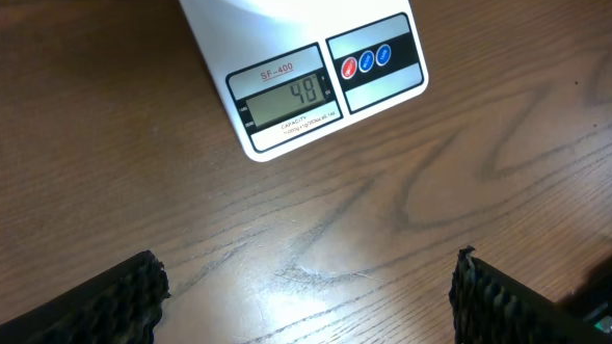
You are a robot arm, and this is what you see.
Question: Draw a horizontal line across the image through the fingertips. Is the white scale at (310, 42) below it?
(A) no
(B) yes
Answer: A

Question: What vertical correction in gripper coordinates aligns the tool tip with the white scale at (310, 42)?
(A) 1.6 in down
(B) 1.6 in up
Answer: B

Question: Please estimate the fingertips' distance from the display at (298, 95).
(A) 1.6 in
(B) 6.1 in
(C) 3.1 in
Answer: B

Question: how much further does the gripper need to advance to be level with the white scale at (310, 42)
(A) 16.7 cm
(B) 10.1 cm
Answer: A

